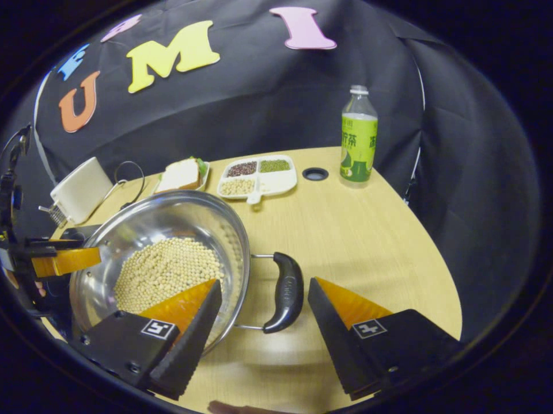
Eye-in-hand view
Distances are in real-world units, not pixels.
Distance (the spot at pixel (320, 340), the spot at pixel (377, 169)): 70 cm
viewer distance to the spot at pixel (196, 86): 44 cm
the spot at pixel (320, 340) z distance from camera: 14 cm
